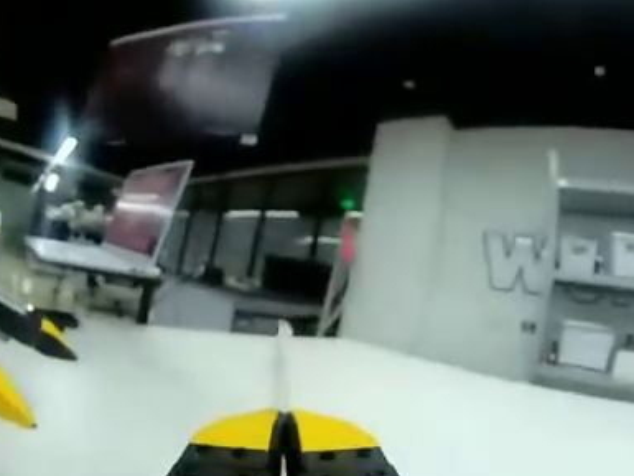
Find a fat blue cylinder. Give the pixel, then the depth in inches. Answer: I don't see the fat blue cylinder anywhere in the frame.
Locate a laptop-like display and estimate the distance from the camera (inches). Answer: (145, 203), 30.5 in
